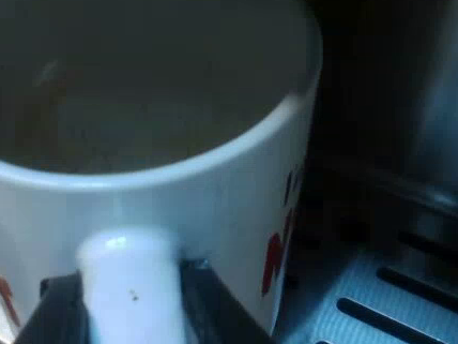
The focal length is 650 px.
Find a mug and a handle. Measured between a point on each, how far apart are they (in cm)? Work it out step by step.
Mug: pixel (111, 95), depth: about 18.9 cm
Handle: pixel (128, 267), depth: about 11.1 cm
Difference in the image plane: about 3.8 cm
Depth difference = 18.9 - 11.1 = 7.8 cm
Distance = sqrt(difference in the image plane^2 + depth difference^2) = sqrt(3.8^2 + 7.8^2) = 8.7 cm
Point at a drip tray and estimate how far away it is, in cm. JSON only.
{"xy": [378, 313], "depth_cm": 19.4}
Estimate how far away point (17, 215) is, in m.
0.13
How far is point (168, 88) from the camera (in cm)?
19.0
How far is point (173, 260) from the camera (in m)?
0.11
